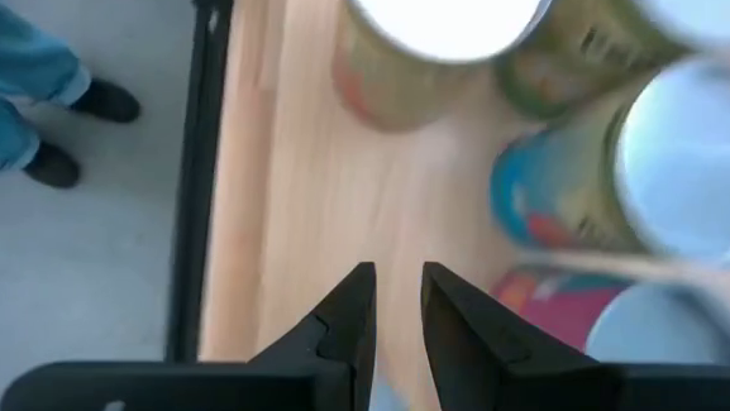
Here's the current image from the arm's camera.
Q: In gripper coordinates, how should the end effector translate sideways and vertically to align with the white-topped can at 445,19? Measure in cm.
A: 1.4 centimeters to the right and 6.6 centimeters up.
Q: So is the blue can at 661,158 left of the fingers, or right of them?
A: Right.
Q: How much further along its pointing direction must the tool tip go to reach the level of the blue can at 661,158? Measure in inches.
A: 1.2 inches.
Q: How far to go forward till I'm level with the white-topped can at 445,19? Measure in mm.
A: 40 millimeters.
